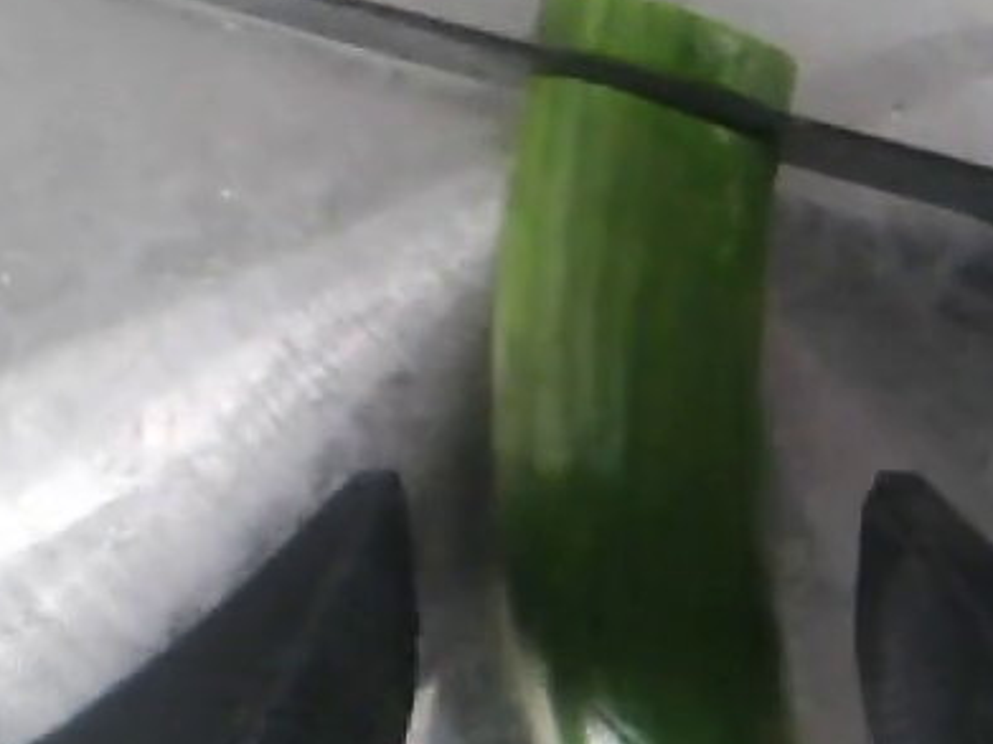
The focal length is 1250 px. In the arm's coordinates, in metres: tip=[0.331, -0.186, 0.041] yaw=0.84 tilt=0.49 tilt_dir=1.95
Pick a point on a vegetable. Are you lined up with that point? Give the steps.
Vegetable: at (641, 519)
Where the gripper would land: (640, 564)
Error right in the picture ≈ -0.003 m
Error up in the picture ≈ 0.007 m
Picture right, in the arm's axes = (cos(yaw), sin(yaw)) = (cos(0.84), sin(0.84)) = (0.667, 0.745)
Picture up, in the arm's axes = (-sin(yaw), cos(yaw)) = (-0.745, 0.667)
Move = error right × picture right + error up × picture up = -0.003 × (0.667, 0.745) + 0.007 × (-0.745, 0.667) = (-0.007, 0.002) m
New position = tip + move = (0.331, -0.186) + (-0.007, 0.002) = (0.324, -0.184) m
Distance to move = √((-0.007)² + 0.002²) = 0.007 m
Lined up (within 0.02 m)? 0.007 < 0.02, so yes
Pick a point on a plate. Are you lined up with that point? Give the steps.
Plate: at (120, 313)
Where the gripper would land: (640, 564)
Error right in the picture ≈ -0.048 m
Error up in the picture ≈ 0.024 m
Picture right, in the arm's axes = (cos(yaw), sin(yaw)) = (cos(0.84), sin(0.84)) = (0.667, 0.745)
Picture up, in the arm's axes = (-sin(yaw), cos(yaw)) = (-0.745, 0.667)
Move = error right × picture right + error up × picture up = -0.048 × (0.667, 0.745) + 0.024 × (-0.745, 0.667) = (-0.050, -0.020) m
New position = tip + move = (0.331, -0.186) + (-0.050, -0.020) = (0.281, -0.206) m
Distance to move = √((-0.050)² + (-0.020)²) = 0.054 m
Lined up (within 0.02 m)? 0.054 ≥ 0.02, so no
